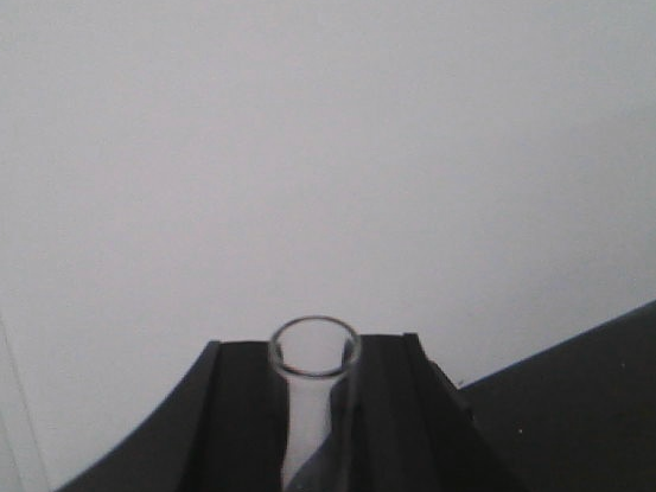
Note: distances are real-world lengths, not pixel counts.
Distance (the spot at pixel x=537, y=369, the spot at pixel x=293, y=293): 461 millimeters
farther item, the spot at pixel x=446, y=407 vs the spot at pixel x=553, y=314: The spot at pixel x=553, y=314
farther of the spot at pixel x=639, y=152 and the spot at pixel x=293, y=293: The spot at pixel x=639, y=152
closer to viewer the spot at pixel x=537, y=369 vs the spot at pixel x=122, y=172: The spot at pixel x=122, y=172
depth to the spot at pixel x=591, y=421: 834 millimeters
